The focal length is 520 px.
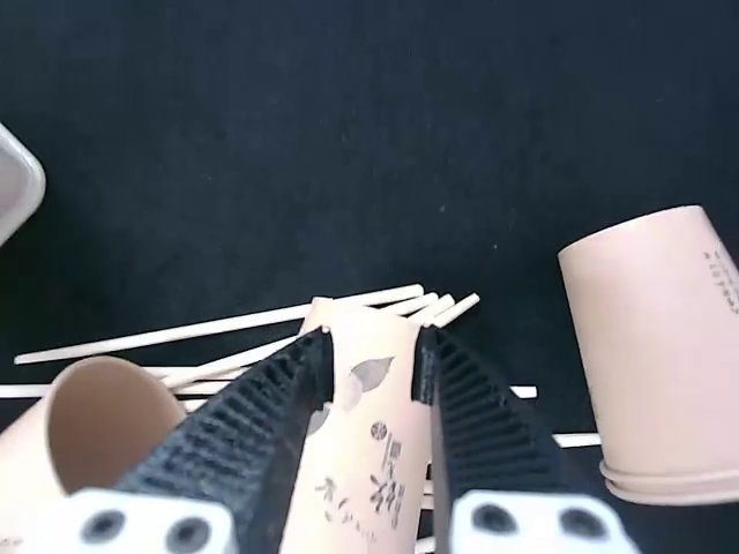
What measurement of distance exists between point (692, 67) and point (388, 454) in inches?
8.05

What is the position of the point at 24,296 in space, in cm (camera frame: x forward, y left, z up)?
(24.8, 15.9, -1.3)

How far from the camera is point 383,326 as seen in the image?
19.9cm

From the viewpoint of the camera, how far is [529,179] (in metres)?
0.228

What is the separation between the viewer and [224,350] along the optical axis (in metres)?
0.239

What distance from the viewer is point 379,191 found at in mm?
234

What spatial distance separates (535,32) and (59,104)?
8.65 inches

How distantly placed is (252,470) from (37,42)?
0.254 m

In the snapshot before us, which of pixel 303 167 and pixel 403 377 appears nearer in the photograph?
pixel 403 377

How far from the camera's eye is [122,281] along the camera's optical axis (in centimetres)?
24.3

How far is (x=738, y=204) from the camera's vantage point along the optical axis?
0.728 feet

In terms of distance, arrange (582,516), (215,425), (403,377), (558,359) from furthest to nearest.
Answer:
(558,359), (403,377), (215,425), (582,516)

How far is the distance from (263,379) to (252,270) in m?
0.130

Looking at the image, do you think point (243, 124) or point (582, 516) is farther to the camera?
point (243, 124)

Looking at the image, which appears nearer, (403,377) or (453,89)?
(403,377)

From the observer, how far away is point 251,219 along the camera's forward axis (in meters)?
0.239

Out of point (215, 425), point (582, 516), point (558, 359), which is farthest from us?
point (558, 359)

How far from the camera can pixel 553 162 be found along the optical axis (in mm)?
228

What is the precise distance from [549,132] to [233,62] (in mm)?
145

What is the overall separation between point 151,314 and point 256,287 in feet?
0.166

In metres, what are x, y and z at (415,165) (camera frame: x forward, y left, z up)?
(0.232, -0.023, 0.046)

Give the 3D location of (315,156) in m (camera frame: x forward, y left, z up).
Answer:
(0.237, 0.021, 0.051)

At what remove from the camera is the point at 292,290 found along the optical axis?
236 mm
